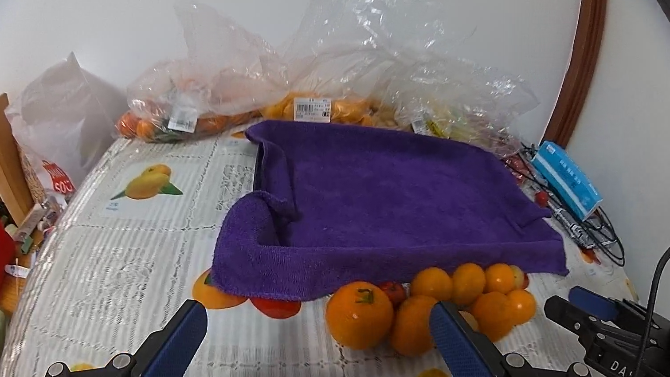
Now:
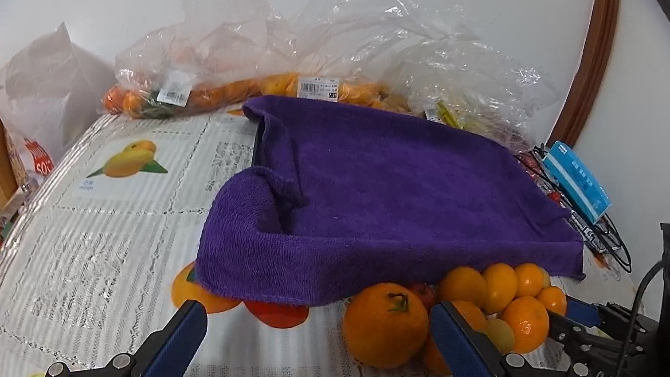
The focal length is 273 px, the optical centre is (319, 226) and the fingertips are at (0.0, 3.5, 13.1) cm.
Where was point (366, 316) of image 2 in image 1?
[340, 308]
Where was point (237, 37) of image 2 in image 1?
[235, 69]
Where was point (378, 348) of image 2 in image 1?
[350, 331]
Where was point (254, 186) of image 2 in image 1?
[255, 208]
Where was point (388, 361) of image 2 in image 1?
[360, 343]
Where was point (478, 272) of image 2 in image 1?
[445, 272]
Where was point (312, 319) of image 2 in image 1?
[303, 311]
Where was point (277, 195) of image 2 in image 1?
[274, 213]
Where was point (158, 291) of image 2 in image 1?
[181, 292]
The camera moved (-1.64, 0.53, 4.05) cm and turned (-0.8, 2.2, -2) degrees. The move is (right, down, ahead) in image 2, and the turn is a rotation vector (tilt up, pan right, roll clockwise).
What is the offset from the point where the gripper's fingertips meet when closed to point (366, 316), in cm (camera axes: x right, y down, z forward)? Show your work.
Same point in image 1: (340, 308)
Lens distortion: small
Corrected for the turn = (340, 308) rotated by (0.8, -2.2, 2) degrees = (327, 304)
Shift in x = 327 - 366 = -39 px
Pixels from centre = 327 - 319 = 8 px
Depth = (focal length × move right - pixels from centre × move ahead) / shift = (273 × (-1.64) - 8 × 4.05) / (-39) = (-447.72 - 32.4) / (-39) = -480.12 / (-39) = 12.3 cm
Right of the camera ≈ 2.2 cm
Down from the camera ≈ 4.3 cm
From the fingertips = (right, down, depth) - fingertips = (2.2, 4.3, 12.3) - (0.0, 3.5, 13.1) = (2.2, 0.8, -0.8) cm
Between the fingers? maybe
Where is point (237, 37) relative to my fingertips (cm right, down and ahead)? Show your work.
Same point in image 1: (235, 69)
Lens distortion: too large to triangulate
Estimated depth ≈ 21.4 cm
Right of the camera ≈ -8.2 cm
Down from the camera ≈ -18.7 cm
From the fingertips = (right, down, depth) - fingertips = (-8.2, -18.7, 21.4) - (0.0, 3.5, 13.1) = (-8.2, -22.2, 8.3) cm
Between the fingers? no
